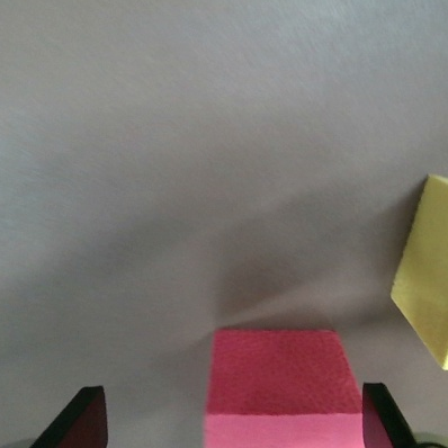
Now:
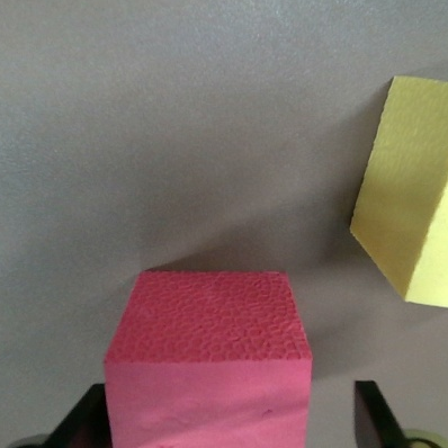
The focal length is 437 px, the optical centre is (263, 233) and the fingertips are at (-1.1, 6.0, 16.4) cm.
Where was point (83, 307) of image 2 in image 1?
[166, 359]
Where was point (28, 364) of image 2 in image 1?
[118, 404]
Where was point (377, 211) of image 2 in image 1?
[417, 289]
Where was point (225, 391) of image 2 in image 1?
[297, 438]
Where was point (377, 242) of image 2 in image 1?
[417, 316]
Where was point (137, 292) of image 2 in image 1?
[217, 349]
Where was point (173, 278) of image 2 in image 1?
[244, 337]
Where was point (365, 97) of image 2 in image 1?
[404, 190]
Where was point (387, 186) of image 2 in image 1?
[425, 269]
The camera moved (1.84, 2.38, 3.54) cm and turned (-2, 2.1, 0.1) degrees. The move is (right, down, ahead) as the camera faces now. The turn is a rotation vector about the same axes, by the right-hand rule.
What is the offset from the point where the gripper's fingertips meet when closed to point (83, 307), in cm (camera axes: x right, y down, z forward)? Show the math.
Same point in image 1: (166, 359)
Lens distortion: small
Without the rotation = (166, 359) rotated by (2, -2.1, -0.1) degrees = (150, 344)
Parallax in x = 150 - 83 = 67 px
Pixels from centre = 150 - 263 = -113 px
Depth = (focal length · move right - pixels from centre · move ahead) / parallax = (437 · 1.84 - (-113) · 3.54) / 67 = (804.08 - (-400.02)) / 67 = 1204.1 / 67 = 18.0 cm
Right of the camera = (x - centre x) · depth / focal length = (83 - 263) · 18.0 / 437 = -7.4 cm
Down from the camera = (y - centre y) · depth / focal length = (307 - 233) · 18.0 / 437 = 3.0 cm
From the fingertips = (right, down, depth) - fingertips = (-7.4, 3.0, 18.0) - (-1.1, 6.0, 16.4) = (-6.3, -3.0, 1.6) cm
Between the fingers? no
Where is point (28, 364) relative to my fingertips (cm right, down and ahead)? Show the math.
Same point in image 1: (118, 404)
Lens distortion: small
Without the rotation = (118, 404) rotated by (2, -2.1, -0.1) degrees = (102, 389)
Parallax in x = 102 - 28 = 74 px
Pixels from centre = 102 - 263 = -161 px
Depth = (focal length · move right - pixels from centre · move ahead) / parallax = (437 · 1.84 - (-161) · 3.54) / 74 = (804.08 - (-569.94)) / 74 = 1374.02 / 74 = 18.6 cm
Right of the camera ≈ -10.2 cm
Down from the camera ≈ 5.6 cm
From the fingertips = (right, down, depth) - fingertips = (-10.2, 5.6, 18.6) - (-1.1, 6.0, 16.4) = (-9.1, -0.4, 2.2) cm
Between the fingers? no
